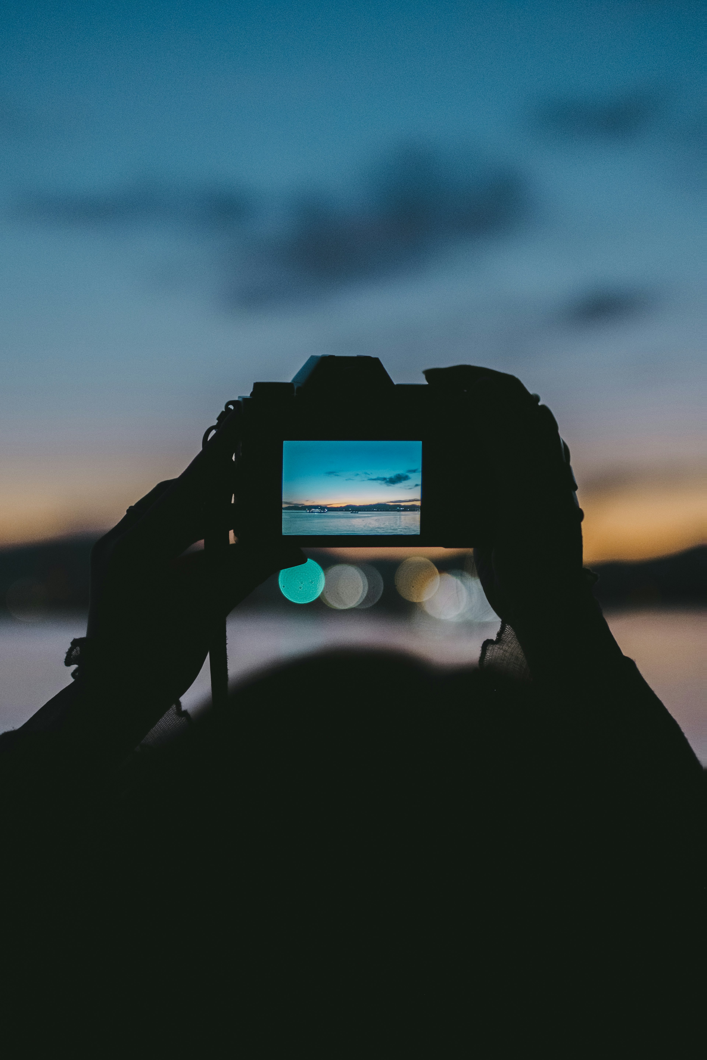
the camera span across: 4.5 inches
